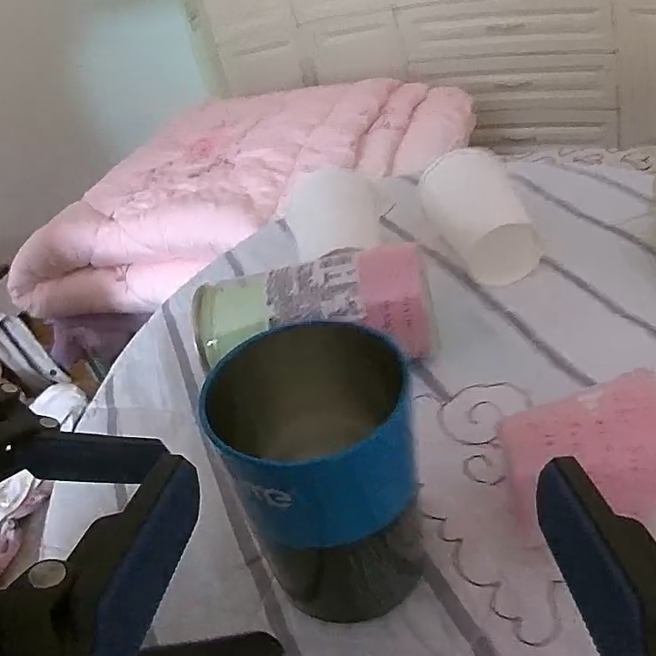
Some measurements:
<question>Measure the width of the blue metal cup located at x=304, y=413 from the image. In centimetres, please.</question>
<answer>approximately 5.4 centimetres</answer>
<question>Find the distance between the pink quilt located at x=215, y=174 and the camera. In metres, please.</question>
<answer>approximately 1.110 metres</answer>
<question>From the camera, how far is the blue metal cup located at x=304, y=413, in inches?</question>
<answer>approximately 7.7 inches</answer>
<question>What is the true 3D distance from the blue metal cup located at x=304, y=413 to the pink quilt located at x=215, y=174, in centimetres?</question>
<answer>approximately 102.5 centimetres</answer>
